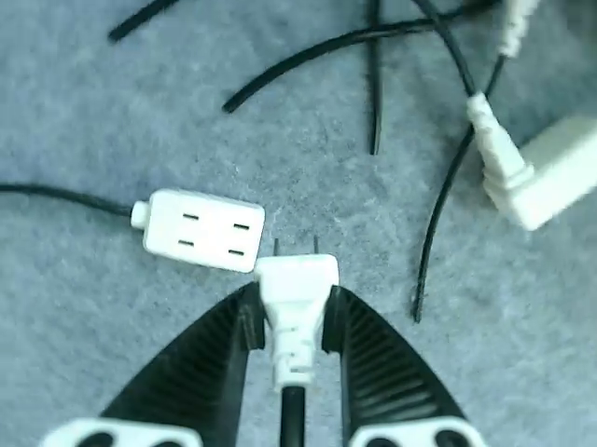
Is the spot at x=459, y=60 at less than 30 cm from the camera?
yes

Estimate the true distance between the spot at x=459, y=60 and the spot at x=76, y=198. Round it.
17 cm

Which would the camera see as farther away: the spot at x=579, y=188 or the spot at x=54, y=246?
the spot at x=54, y=246

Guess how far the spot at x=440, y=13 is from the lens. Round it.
18 cm

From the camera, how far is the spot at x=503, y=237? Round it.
21 cm

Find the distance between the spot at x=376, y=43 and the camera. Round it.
18 cm

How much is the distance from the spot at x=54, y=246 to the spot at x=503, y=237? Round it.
21 cm

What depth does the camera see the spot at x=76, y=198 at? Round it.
19 cm

